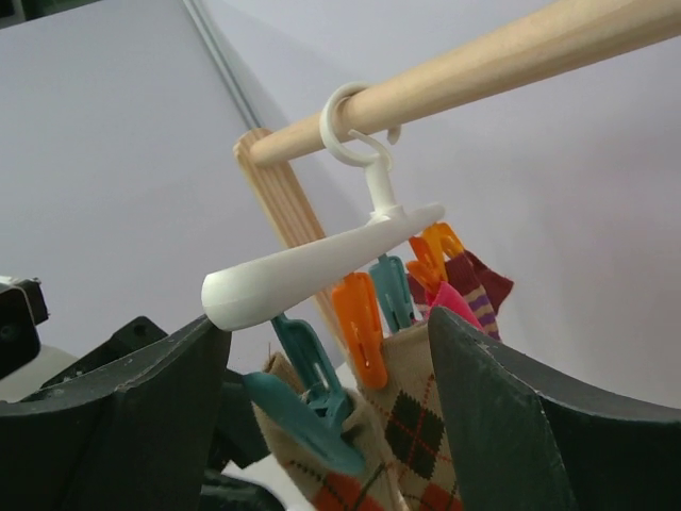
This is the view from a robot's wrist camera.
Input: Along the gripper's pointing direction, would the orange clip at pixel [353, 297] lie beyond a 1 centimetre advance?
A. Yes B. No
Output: A. Yes
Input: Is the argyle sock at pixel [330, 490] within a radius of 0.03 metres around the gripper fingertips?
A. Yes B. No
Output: B. No
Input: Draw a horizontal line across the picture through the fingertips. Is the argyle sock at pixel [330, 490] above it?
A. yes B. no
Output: B. no
